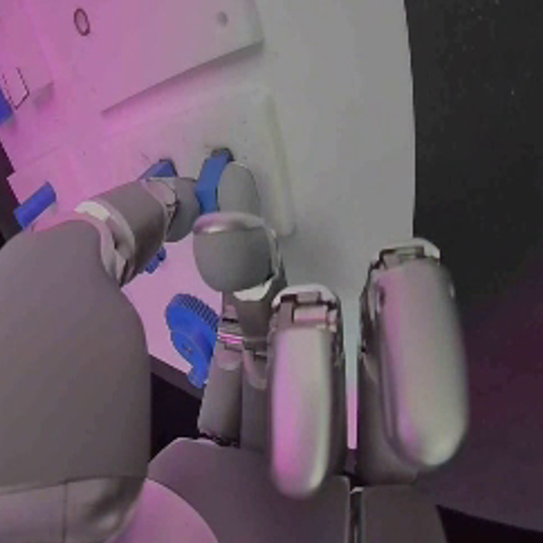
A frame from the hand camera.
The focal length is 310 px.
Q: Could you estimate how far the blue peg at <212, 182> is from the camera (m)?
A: 0.121 m
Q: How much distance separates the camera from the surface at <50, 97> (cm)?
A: 16.5 cm
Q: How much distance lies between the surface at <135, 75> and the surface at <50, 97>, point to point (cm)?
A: 10.4 cm
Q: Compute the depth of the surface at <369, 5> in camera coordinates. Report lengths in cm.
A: 8.6 cm
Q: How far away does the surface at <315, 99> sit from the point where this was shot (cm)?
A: 11.1 cm
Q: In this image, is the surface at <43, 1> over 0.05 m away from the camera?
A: yes
